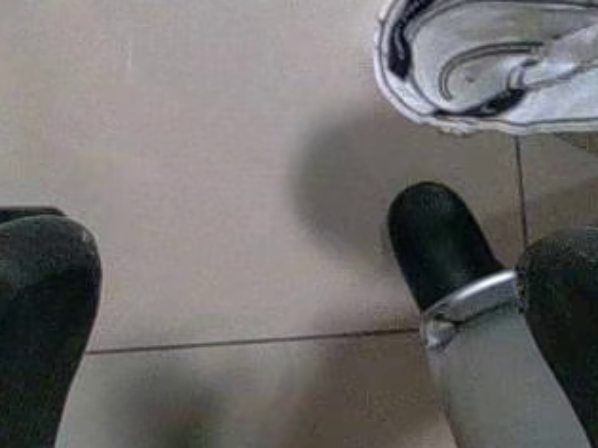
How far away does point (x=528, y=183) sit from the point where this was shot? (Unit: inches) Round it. It's roughly 25 in from the lens.
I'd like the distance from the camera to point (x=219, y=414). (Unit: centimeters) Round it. 67 cm or so.
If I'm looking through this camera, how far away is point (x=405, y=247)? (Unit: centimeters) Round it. Approximately 63 cm.
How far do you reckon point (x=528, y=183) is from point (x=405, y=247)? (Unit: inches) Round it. Roughly 5 in in a straight line.
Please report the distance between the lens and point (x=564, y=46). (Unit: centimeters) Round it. Estimated at 29 cm.
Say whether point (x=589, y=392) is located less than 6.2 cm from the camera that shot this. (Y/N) N
